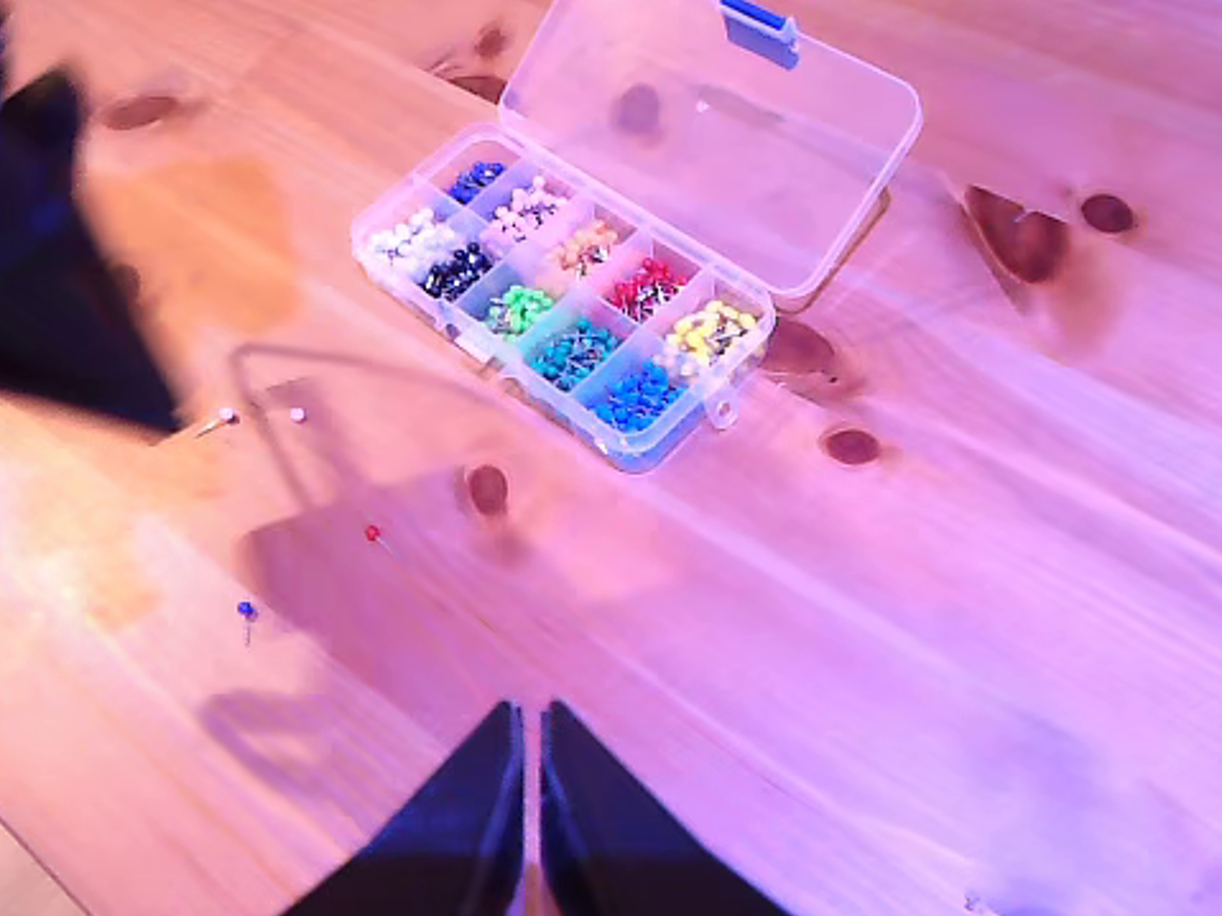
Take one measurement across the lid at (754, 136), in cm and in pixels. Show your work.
Physical size ≈ 12.1 cm
Endpoints: (548, 13), (870, 205)
Size in pixels = √((870 − 548)² + (205 − 13)²) = 375 px
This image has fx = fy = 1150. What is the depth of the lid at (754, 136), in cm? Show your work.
Distance = focal length × physical size / size in pixels = 1150 × 12.1 / 375 = 37.1 cm
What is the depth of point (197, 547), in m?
0.34
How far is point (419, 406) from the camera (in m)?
0.35
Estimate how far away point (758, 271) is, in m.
0.35
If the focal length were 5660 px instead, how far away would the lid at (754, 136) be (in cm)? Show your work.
Distance = focal length × physical size / size in pixels = 5660 × 12.1 / 375 = 182.6 cm
